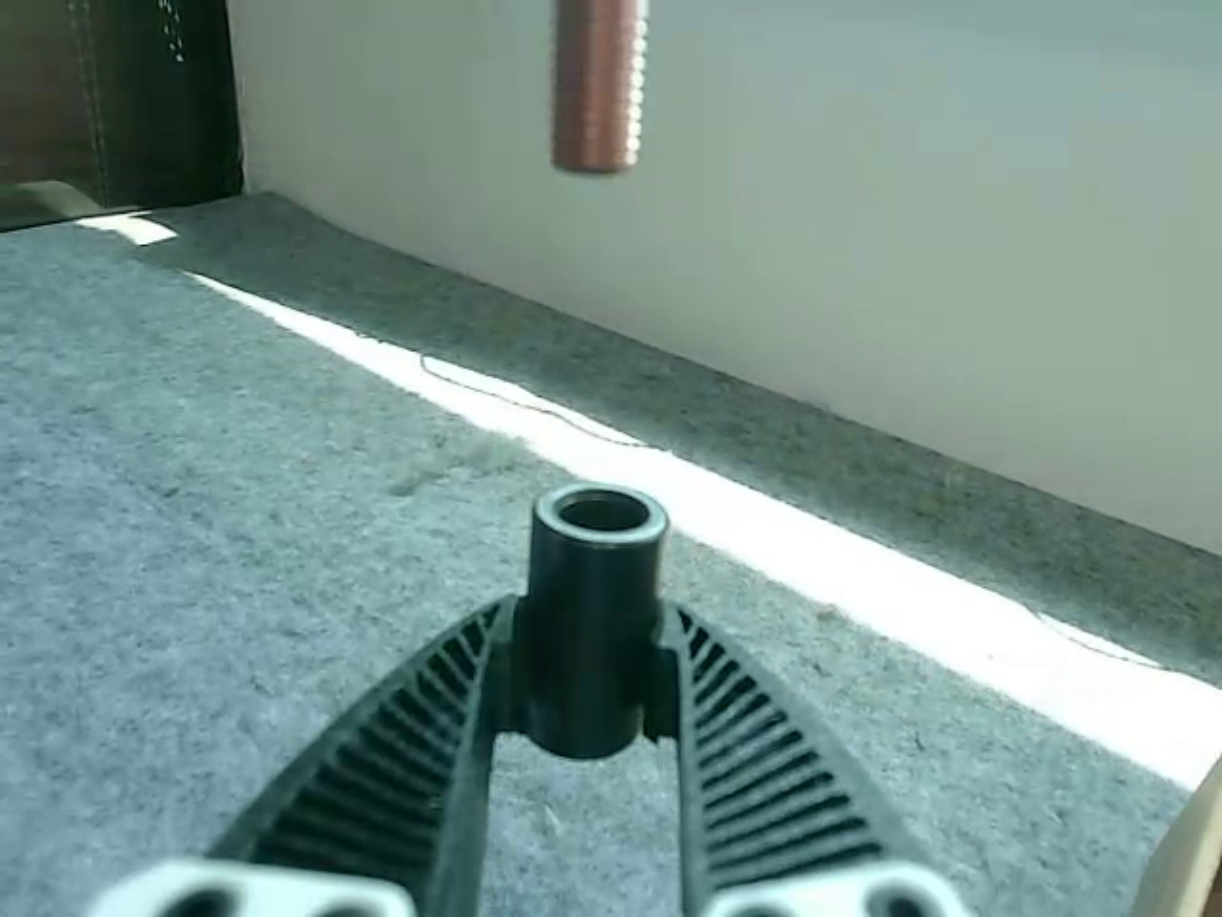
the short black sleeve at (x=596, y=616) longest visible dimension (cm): 4
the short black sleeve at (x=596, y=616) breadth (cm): 2
